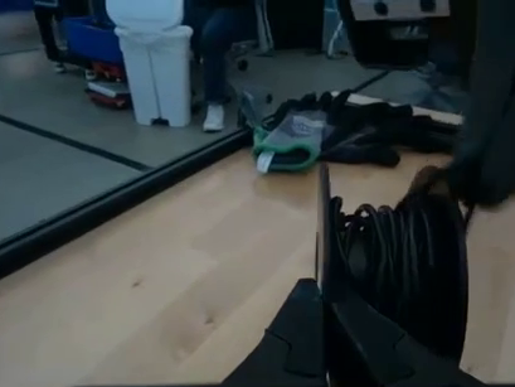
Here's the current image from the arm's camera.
Q1. In order to align with the wound turns at (408,259), should the arm translate left or right?
A1. Right

Q2. By how much should the gripper move forward to bring its tips level with the wound turns at (408,259) (inches)?
A2. 0.7 inches

